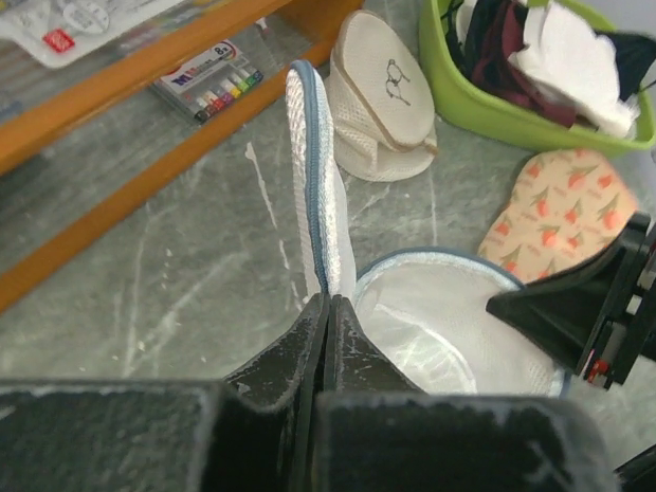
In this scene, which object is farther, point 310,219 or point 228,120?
point 228,120

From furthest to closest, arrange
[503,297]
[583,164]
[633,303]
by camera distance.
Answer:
[583,164], [503,297], [633,303]

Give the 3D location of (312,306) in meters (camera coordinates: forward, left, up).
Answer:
(0.128, 0.004, -0.017)

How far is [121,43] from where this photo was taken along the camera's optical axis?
0.29 meters

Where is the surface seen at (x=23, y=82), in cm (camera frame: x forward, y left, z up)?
(25.7, 16.6, 9.0)

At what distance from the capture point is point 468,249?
514 millimetres

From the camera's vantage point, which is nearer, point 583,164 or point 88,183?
point 88,183

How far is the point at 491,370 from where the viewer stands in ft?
1.12

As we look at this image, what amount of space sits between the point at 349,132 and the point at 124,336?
28.1 centimetres

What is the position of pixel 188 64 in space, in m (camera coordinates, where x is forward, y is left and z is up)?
(0.454, 0.135, 0.178)

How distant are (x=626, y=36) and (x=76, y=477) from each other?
0.77m

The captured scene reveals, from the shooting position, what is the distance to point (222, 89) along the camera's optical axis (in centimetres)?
46.1

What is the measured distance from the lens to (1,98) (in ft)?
0.82

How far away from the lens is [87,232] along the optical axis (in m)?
0.37

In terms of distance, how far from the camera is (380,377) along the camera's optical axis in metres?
0.08

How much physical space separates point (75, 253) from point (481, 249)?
382mm

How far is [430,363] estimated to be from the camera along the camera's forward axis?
0.36m

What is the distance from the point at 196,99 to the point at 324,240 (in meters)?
0.35

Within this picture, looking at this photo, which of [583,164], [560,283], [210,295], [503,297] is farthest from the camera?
[583,164]

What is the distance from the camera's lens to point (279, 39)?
535mm

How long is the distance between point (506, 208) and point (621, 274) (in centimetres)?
29.7

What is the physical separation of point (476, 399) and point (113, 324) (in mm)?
382
